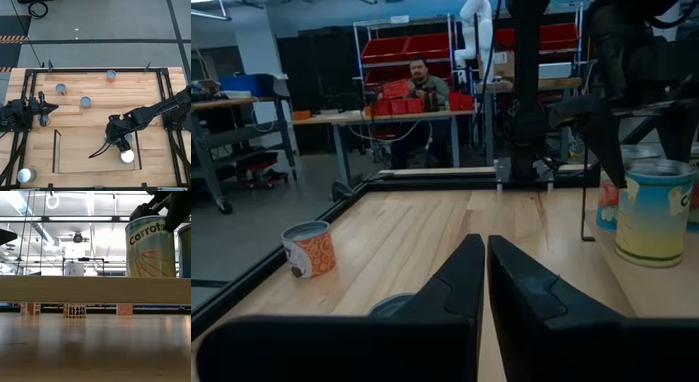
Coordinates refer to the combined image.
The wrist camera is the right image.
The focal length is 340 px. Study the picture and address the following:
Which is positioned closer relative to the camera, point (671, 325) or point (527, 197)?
point (671, 325)

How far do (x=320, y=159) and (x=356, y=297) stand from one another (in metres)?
5.292

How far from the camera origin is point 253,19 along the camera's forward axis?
15.749 feet

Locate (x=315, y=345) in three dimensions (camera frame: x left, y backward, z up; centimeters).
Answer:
(1.3, -3.5, -1.6)

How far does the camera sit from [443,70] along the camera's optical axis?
12.095 ft

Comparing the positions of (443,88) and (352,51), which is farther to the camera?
(352,51)

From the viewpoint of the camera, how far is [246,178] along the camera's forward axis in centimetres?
436.4

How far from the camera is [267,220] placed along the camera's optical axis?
11.166ft

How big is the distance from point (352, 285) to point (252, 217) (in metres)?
3.586

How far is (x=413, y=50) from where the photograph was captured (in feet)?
12.005

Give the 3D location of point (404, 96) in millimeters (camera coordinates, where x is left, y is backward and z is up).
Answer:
(364, -3125, 846)

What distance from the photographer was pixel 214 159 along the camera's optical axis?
3863mm

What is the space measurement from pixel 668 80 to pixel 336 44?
15.118 ft

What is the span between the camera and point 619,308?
0.356 metres

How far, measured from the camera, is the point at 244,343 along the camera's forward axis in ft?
0.117

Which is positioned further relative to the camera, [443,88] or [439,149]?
[439,149]

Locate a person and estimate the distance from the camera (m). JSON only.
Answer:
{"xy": [422, 80], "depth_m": 3.145}

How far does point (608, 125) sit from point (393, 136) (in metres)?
3.285
